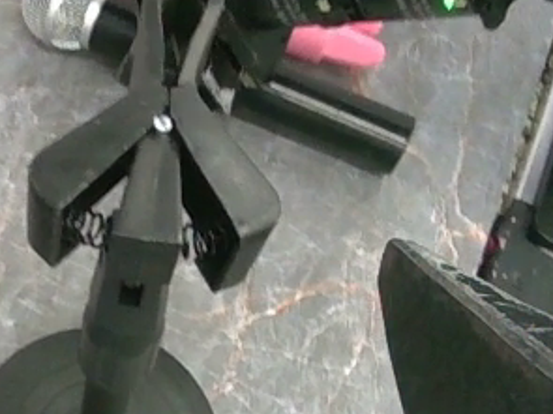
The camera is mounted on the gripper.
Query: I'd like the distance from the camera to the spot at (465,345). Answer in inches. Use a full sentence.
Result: As far as I can tell, the spot at (465,345) is 4.5 inches from the camera.
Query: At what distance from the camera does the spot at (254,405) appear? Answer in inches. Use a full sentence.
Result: The distance from the camera to the spot at (254,405) comes out to 14.9 inches.
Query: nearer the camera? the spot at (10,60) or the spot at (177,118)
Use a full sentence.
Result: The nearer to the camera, of the spot at (10,60) and the spot at (177,118), is the spot at (177,118).
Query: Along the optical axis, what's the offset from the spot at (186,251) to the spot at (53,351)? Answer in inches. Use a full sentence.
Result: The distance from the camera to the spot at (53,351) exceeds that to the spot at (186,251) by 7.0 inches.
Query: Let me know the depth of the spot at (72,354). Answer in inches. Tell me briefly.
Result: The scene depth at the spot at (72,354) is 14.0 inches.
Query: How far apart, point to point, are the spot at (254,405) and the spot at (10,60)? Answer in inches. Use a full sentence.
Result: The distance separating the spot at (254,405) and the spot at (10,60) is roughly 9.3 inches.
